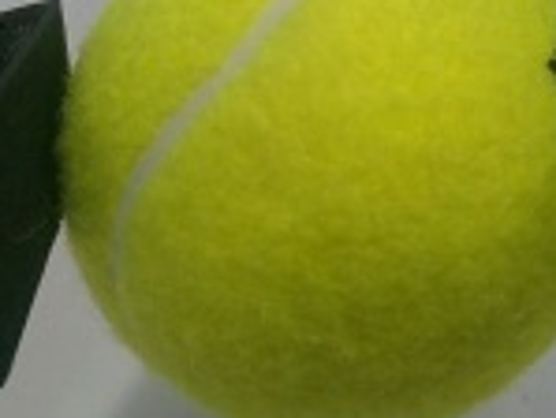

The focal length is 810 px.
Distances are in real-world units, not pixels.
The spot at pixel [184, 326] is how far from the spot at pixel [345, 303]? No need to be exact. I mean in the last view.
About 2 cm

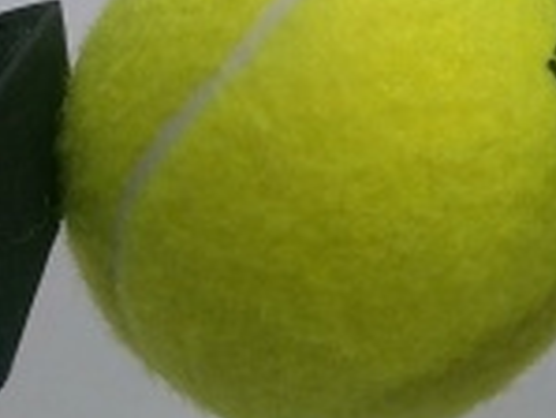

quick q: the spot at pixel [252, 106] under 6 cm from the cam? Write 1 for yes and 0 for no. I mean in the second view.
0

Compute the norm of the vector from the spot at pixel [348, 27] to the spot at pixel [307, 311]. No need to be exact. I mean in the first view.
About 3 cm

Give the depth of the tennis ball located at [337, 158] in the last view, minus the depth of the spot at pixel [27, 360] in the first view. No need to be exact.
-9 cm

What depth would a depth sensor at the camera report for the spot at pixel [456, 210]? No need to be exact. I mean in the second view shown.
About 8 cm

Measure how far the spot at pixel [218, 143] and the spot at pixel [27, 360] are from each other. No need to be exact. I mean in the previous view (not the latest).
About 11 cm

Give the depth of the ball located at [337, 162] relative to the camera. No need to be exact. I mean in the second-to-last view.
About 8 cm

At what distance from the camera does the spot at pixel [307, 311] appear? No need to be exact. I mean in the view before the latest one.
About 9 cm

